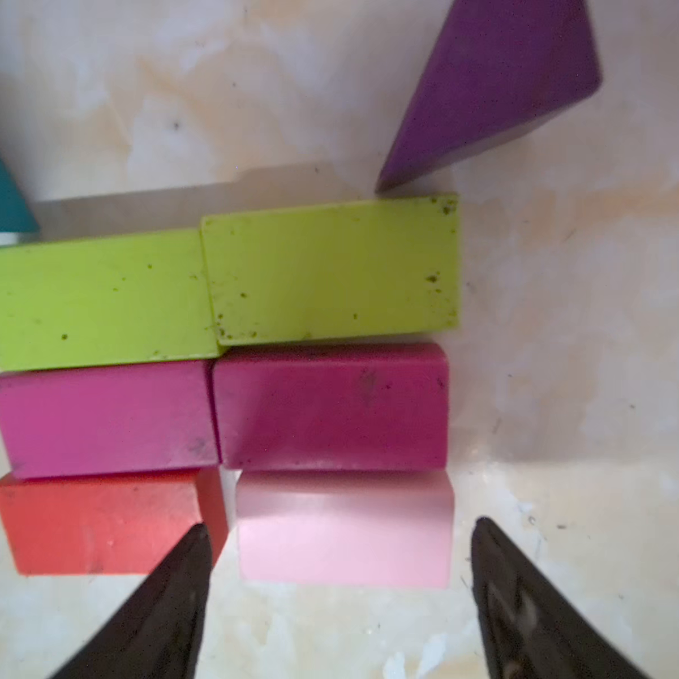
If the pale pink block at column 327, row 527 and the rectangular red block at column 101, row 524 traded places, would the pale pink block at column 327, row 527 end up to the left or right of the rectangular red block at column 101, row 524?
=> Left.
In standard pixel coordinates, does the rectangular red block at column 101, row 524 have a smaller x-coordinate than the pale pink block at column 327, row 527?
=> Yes.
